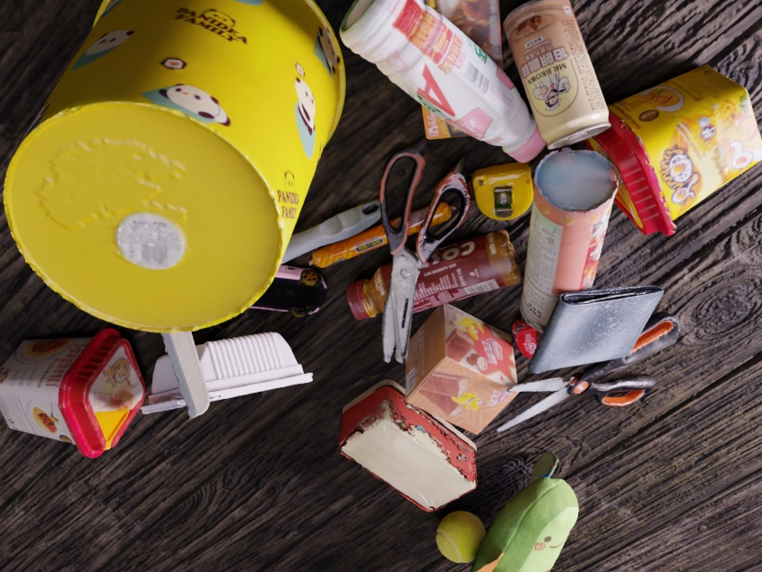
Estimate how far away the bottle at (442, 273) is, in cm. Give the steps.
Edges: (348, 305), (515, 254)
Actual size across the view ≈ 17.9 cm
Apparent size = √((515 − 348)² + (305 − 254)²) = 175 px
Focal length ≈ 820 px
Distance from the camera = focal length × actual size ÷ apparent size = 820 × 17.9 ÷ 175 = 83.9 cm
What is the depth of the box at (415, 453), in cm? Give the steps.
Edges: (348, 402), (467, 494)
Actual size across the view ≈ 17.8 cm
Apparent size = √((467 − 348)² + (494 − 402)²) = 150 px
Distance from the camera = focal length × actual size ÷ apparent size = 820 × 17.8 ÷ 150 = 97.3 cm
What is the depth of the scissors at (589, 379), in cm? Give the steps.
Edges: (495, 430), (677, 337)
Actual size across the view ≈ 22.1 cm
Apparent size = √((677 − 495)² + (430 − 337)²) = 204 px
Distance from the camera = focal length × actual size ÷ apparent size = 820 × 22.1 ÷ 204 = 88.8 cm
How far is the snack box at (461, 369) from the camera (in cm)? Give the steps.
Edges: (409, 341), (516, 396)
Actual size across the view ≈ 12.9 cm
Apparent size = √((516 − 409)² + (396 − 341)²) = 120 px
Distance from the camera = focal length × actual size ÷ apparent size = 820 × 12.9 ÷ 120 = 88.2 cm
